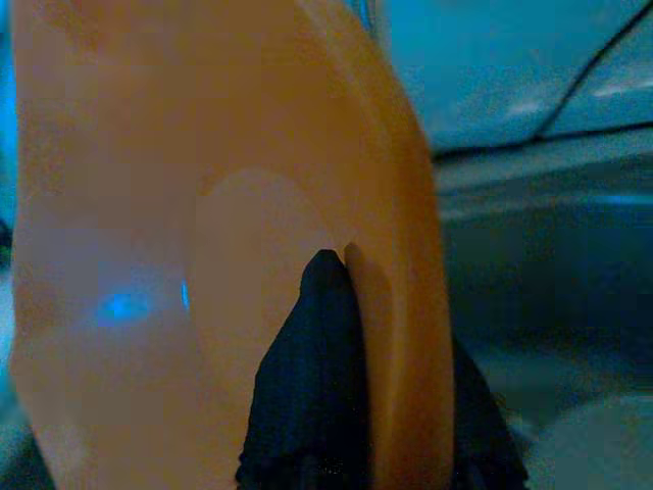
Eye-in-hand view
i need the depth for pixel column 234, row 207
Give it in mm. 132 mm
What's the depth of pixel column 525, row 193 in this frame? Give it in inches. 13.5 in
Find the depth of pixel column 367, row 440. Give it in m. 0.061 m
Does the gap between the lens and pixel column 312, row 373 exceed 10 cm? nope
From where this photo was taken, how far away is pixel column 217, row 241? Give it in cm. 14.2 cm
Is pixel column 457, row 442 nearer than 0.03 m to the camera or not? nope
